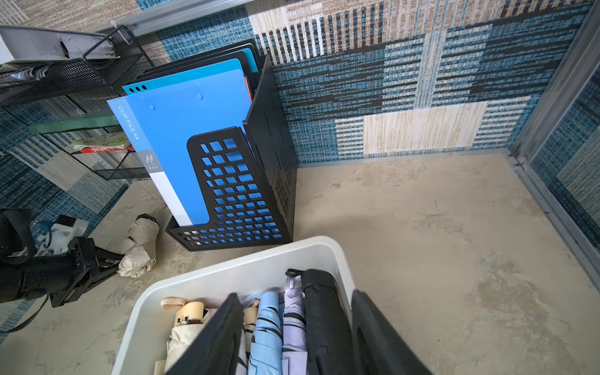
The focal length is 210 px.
[request] How much distance separates the camera from point (x=467, y=183) (mm)?
[reply] 457
[request] Estimate the real-world distance between point (x=458, y=355) and point (x=67, y=25). I need it in mm.
[reply] 929
[request] Which of the two, point (x=273, y=121) or point (x=88, y=231), is further from the camera?
[reply] point (x=88, y=231)
[request] Does the camera see point (x=384, y=162) at a greater distance than point (x=458, y=355)? Write 1 for yes and 0 for no.
[reply] 1
[request] depth from camera for point (x=67, y=25)
I need it in mm.
[reply] 463
